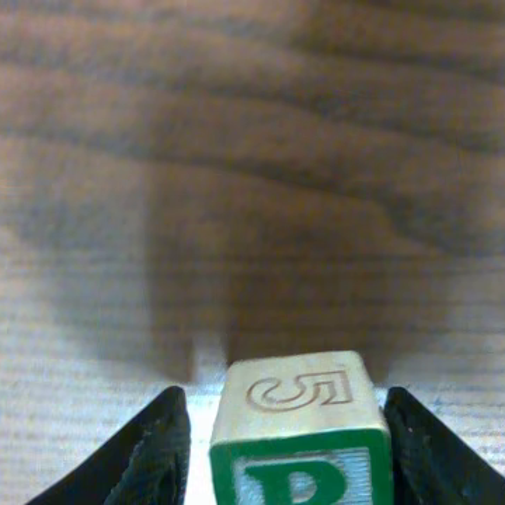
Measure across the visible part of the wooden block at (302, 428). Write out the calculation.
True size ≈ 2.8 cm
Edges: (215, 428), (386, 428)
Apparent size = 386 - 215 = 171 px
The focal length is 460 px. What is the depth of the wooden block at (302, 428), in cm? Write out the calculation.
Distance from the camera = focal length * true size / apparent size = 460 * 2.8 / 171 = 7.5 cm
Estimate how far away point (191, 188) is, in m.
0.10
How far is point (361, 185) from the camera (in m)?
0.10
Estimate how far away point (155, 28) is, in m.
0.09
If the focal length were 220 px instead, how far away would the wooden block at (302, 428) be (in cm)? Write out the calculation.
Distance from the camera = focal length * true size / apparent size = 220 * 2.8 / 171 = 3.6 cm
